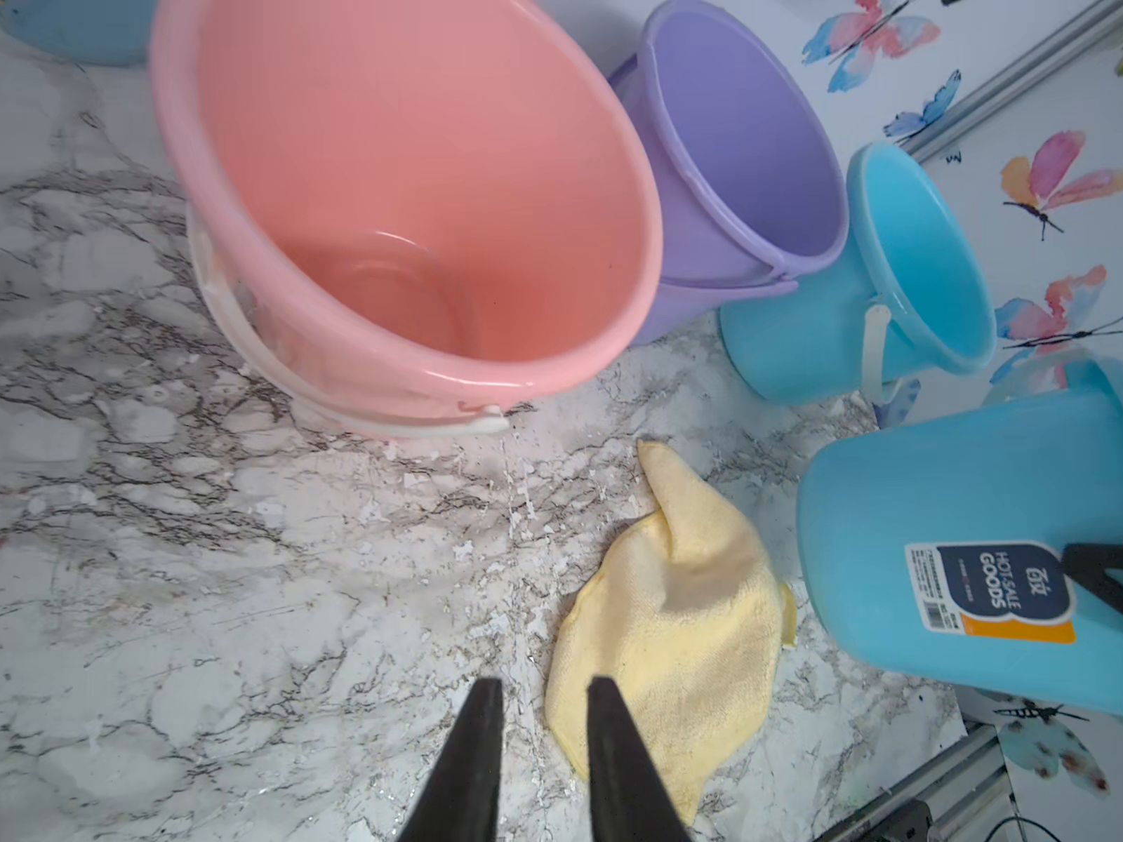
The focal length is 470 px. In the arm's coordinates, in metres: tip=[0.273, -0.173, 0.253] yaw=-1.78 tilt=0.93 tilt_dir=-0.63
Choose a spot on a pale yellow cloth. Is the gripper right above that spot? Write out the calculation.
Pale yellow cloth: at (668, 619)
Spot straight below the gripper: (350, 642)
Error right in the picture ~ 0.210 m
Error up in the picture ~ 0.012 m
Picture right, in the arm's axes = (cos(yaw), sin(yaw)) = (cos(-1.78), sin(-1.78)) = (-0.208, -0.978)
Picture up, in the arm's axes = (-sin(yaw), cos(yaw)) = (0.978, -0.208)
Move = error right * picture right + error up * picture up = 0.210 * (-0.208, -0.978) + 0.012 * (0.978, -0.208) = (-0.032, -0.208) m
New position = tip + move = (0.273, -0.173) + (-0.032, -0.208) = (0.241, -0.381) m
Distance to move = sqrt((-0.032)**2 + (-0.208)**2) = 0.210 m
Lined up (within 0.02 m)? 0.210 >= 0.02, so no
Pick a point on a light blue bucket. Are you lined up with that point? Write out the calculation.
Light blue bucket: at (989, 495)
Spot straight below the gripper: (350, 642)
Error right in the picture ~ 0.287 m
Error up in the picture ~ 0.071 m
Picture right, in the arm's axes = (cos(yaw), sin(yaw)) = (cos(-1.78), sin(-1.78)) = (-0.208, -0.978)
Picture up, in the arm's axes = (-sin(yaw), cos(yaw)) = (0.978, -0.208)
Move = error right * picture right + error up * picture up = 0.287 * (-0.208, -0.978) + 0.071 * (0.978, -0.208) = (0.010, -0.295) m
New position = tip + move = (0.273, -0.173) + (0.010, -0.295) = (0.283, -0.468) m
Distance to move = sqrt(0.010**2 + (-0.295)**2) = 0.295 m
Lined up (within 0.02 m)? 0.295 >= 0.02, so no
